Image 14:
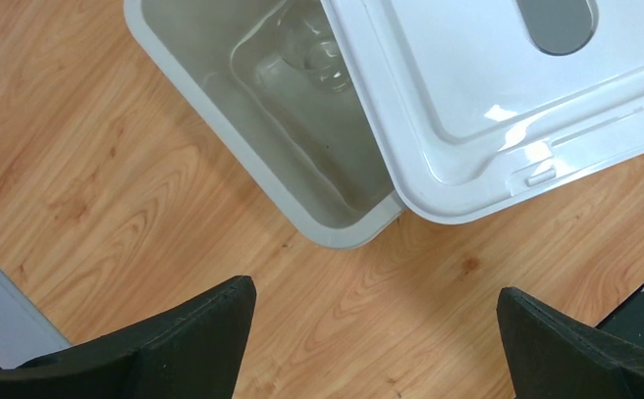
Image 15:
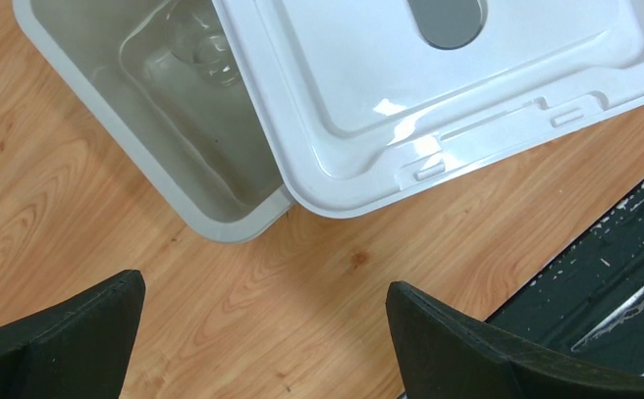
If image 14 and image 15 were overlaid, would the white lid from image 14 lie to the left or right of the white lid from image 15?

right

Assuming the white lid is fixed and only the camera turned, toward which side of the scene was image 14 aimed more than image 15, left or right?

left

